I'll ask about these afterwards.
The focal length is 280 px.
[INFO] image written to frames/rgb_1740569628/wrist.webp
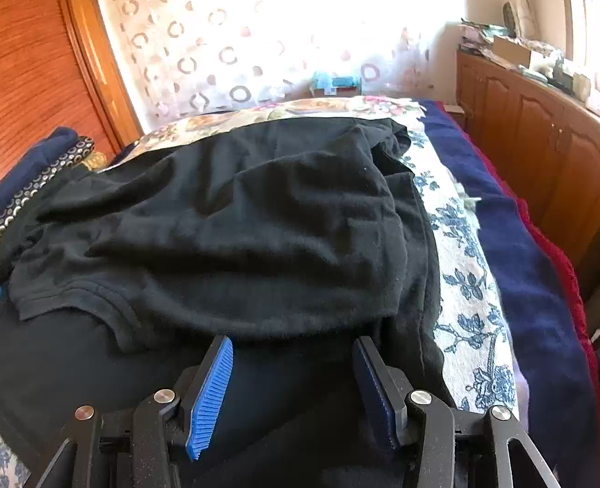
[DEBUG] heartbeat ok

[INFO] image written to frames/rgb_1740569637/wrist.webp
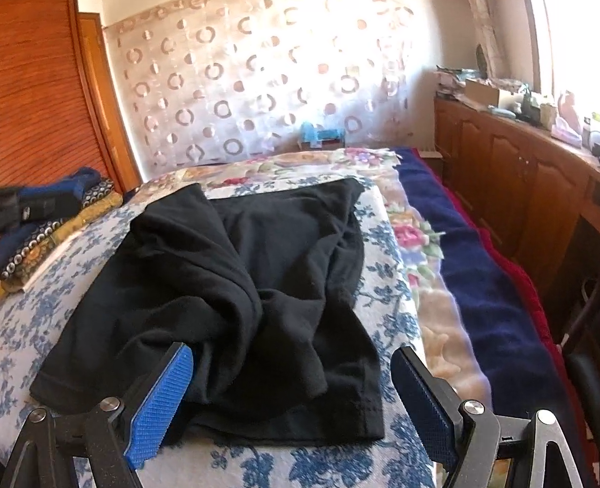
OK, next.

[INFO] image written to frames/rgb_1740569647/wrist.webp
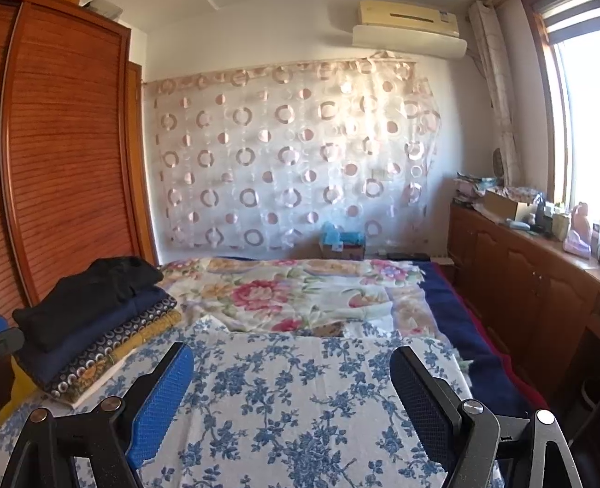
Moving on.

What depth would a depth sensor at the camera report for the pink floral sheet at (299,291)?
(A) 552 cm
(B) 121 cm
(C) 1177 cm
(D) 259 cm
(B)
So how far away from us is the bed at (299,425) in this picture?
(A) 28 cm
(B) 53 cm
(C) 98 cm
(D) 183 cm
(A)
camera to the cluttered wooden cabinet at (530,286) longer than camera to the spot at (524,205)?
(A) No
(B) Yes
(A)
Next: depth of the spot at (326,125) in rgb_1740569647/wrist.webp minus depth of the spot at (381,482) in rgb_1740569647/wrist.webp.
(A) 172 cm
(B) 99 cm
(A)
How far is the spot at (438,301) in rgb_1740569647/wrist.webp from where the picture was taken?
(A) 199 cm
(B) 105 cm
(B)
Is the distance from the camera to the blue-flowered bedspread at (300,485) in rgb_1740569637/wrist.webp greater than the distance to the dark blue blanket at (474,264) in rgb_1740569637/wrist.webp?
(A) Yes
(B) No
(B)
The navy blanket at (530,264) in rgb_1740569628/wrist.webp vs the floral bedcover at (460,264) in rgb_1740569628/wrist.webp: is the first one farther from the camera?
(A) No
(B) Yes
(B)
